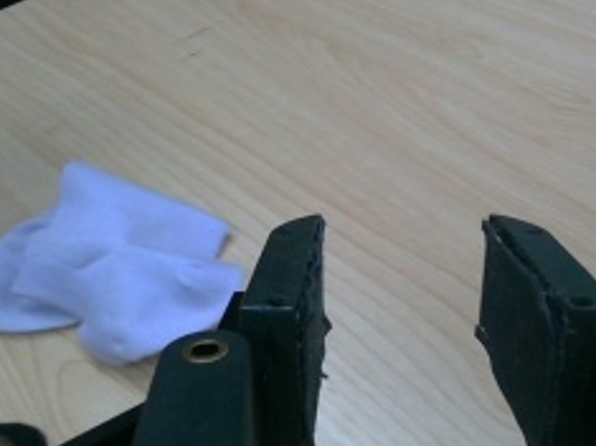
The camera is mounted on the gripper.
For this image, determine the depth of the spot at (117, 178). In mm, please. Roughly 275 millimeters.
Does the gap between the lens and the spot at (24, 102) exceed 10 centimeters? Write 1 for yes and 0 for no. 1
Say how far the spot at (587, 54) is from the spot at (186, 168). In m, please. About 0.25 meters, straight-line.
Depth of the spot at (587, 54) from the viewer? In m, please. 0.33 meters, roughly.
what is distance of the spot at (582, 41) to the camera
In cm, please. Its depth is about 34 centimeters.
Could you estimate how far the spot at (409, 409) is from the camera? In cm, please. Roughly 20 centimeters.
